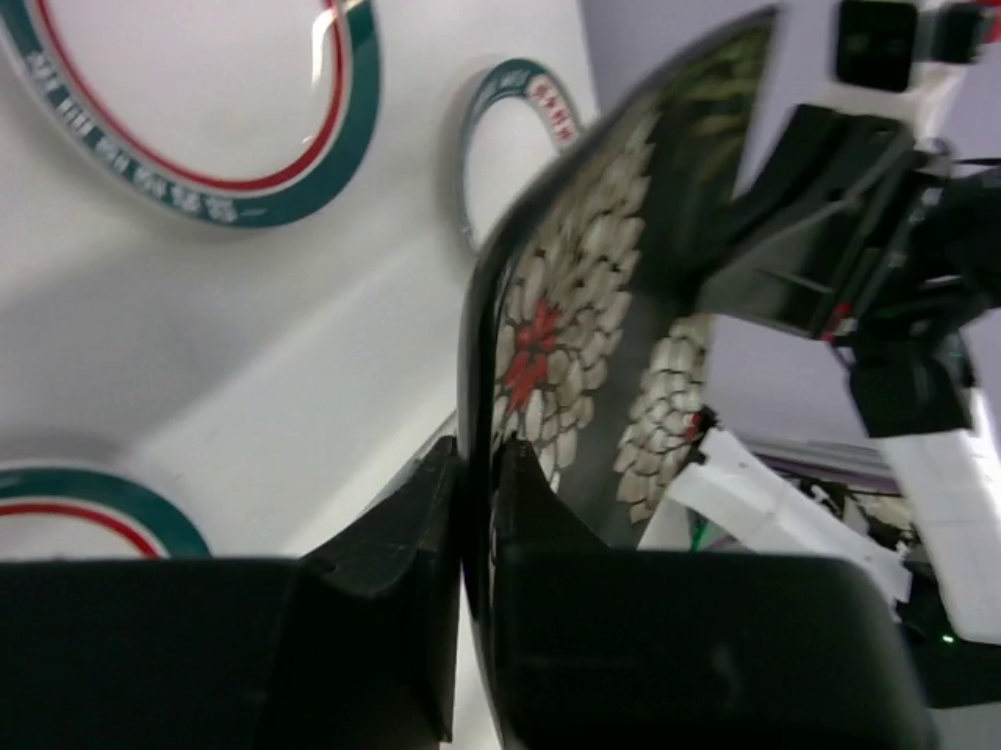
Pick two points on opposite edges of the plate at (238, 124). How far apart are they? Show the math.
Physical size ≈ 17.7 cm
Edges: (50, 114), (376, 114)
Size in the image = 376 − 50 = 326 px
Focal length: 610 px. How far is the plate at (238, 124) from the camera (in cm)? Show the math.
Depth = focal length × physical size / size in the image = 610 × 17.7 / 326 = 33.1 cm
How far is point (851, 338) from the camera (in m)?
0.355
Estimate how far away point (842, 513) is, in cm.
68.7
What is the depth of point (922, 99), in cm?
27.7
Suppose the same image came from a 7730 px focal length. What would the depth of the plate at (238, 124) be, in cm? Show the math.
Depth = focal length × physical size / size in the image = 7730 × 17.7 / 326 = 419.7 cm
